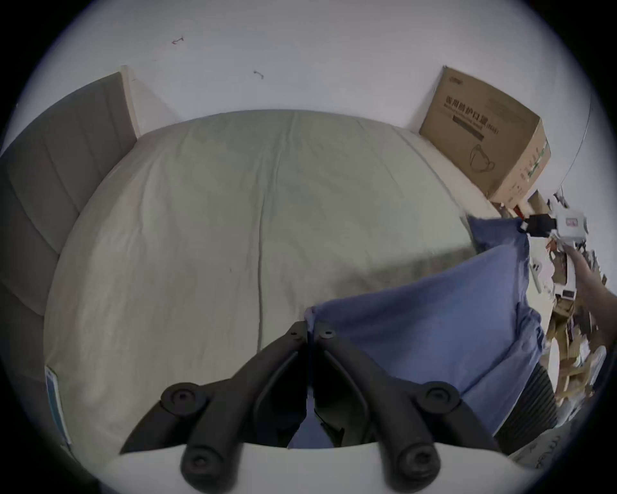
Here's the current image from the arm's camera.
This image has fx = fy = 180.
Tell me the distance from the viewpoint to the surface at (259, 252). approximately 9.2 in
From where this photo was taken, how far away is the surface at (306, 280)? approximately 8.7 in
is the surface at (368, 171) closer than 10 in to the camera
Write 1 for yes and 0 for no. 0
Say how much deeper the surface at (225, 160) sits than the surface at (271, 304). approximately 6.1 in
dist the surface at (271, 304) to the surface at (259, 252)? approximately 2.8 in
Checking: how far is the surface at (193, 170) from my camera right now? approximately 12.8 in
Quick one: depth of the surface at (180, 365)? approximately 5.5 in
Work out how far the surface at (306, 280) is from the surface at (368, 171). approximately 12.2 in
